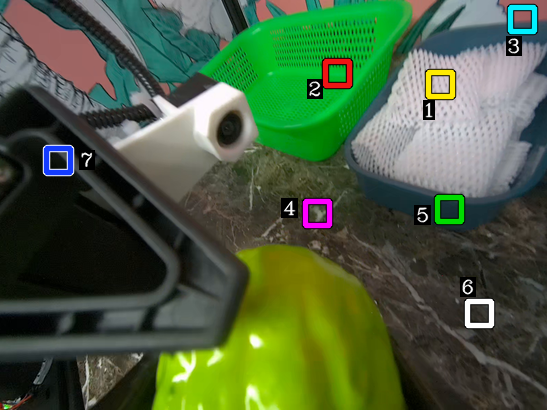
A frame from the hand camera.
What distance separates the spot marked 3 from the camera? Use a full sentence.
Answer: In camera coordinates, the spot marked 3 has a depth of 32.3cm.
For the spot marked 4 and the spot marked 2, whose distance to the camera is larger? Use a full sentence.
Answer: Of the spot marked 4 and the spot marked 2, the one with the larger depth is the spot marked 2.
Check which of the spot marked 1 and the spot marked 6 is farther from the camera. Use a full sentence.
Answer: Ranking the spot marked 1 and the spot marked 6 by depth, the farther comes out as the spot marked 1.
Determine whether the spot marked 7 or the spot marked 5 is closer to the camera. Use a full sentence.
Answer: In this photo, of the spot marked 7 and the spot marked 5, the one closer to the camera is the spot marked 7.
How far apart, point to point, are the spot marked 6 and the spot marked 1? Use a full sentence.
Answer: The actual distance between the spot marked 6 and the spot marked 1 is close to 22.0cm.
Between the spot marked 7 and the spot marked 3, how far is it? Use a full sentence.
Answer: The spot marked 3 and the spot marked 7 sit about 53.3cm from each other.
